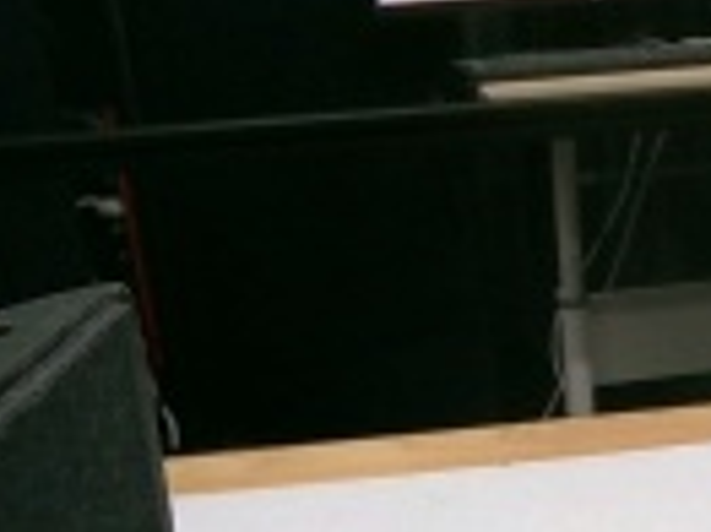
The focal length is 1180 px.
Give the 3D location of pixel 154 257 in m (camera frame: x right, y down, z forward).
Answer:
(-0.359, -0.009, 2.372)

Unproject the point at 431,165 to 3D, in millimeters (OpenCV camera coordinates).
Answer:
(139, -174, 2116)

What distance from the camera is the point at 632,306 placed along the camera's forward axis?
1.972 m

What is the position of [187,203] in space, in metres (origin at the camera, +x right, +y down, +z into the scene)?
(-0.293, -0.109, 2.322)

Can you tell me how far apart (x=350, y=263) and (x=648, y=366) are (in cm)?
57.9

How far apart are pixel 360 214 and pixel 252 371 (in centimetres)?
39.1

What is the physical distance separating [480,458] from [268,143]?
68.9 centimetres

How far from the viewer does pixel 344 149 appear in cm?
121.7

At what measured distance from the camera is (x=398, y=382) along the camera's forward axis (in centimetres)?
222.3

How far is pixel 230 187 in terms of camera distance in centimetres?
228.1

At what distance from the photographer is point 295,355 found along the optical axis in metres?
2.298

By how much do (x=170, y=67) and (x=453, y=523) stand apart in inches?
74.67

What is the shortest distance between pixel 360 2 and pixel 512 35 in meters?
0.265

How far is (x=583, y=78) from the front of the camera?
1.570m

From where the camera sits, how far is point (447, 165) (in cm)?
210.7

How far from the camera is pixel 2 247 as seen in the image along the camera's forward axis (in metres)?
1.615

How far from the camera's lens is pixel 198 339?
2.374 meters
